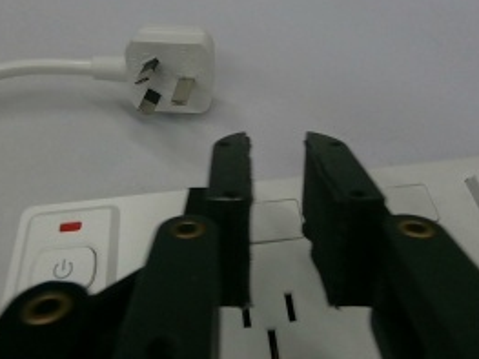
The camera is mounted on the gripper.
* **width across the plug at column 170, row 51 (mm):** 35
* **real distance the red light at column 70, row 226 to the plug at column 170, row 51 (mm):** 79
